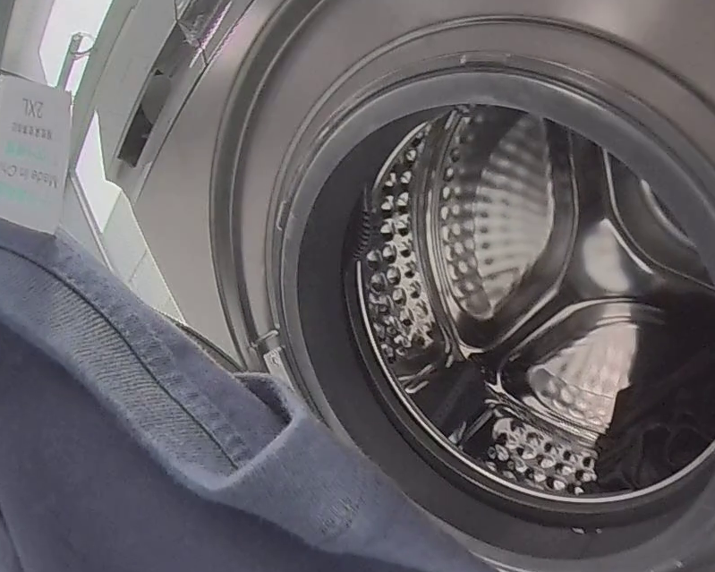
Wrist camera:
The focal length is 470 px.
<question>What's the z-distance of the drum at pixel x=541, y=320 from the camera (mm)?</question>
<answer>523 mm from the camera.</answer>
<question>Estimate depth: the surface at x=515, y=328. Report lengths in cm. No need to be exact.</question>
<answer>Looks like 56 cm.</answer>
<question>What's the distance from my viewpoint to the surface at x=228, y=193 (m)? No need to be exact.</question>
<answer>0.36 m.</answer>
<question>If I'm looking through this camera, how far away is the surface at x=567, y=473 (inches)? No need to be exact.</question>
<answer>Its depth is about 18 in.</answer>
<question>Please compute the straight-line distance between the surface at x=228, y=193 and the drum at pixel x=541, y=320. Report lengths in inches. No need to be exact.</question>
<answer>They're about 14 in apart.</answer>
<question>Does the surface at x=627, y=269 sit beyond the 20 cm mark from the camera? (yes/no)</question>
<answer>yes</answer>
